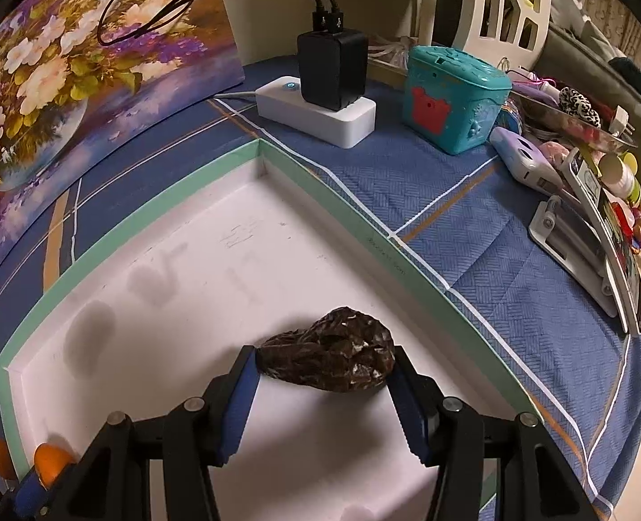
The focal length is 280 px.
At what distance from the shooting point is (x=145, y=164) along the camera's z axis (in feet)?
0.724

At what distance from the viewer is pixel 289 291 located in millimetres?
144

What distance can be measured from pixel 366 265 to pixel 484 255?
0.275ft

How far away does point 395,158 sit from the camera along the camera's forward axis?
0.206 meters

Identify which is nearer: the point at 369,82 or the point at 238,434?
the point at 238,434

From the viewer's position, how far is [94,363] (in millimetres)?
121

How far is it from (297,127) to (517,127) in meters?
0.240

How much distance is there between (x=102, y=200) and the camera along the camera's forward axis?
197 millimetres

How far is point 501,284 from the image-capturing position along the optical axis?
0.146 meters

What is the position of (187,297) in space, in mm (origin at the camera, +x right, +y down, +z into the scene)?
(-76, 20, 144)

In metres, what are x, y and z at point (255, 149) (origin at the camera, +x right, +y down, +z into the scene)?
(-0.043, -0.075, 0.172)

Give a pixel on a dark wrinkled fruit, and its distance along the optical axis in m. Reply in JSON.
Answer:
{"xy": [330, 358], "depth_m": 0.092}

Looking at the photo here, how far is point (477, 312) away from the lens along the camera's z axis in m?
0.136

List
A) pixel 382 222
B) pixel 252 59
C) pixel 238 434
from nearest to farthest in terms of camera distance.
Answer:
pixel 238 434 < pixel 382 222 < pixel 252 59

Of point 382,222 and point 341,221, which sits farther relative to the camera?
point 382,222

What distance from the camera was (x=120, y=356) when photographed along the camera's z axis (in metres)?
0.125

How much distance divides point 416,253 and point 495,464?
0.129m

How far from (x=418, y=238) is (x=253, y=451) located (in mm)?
150
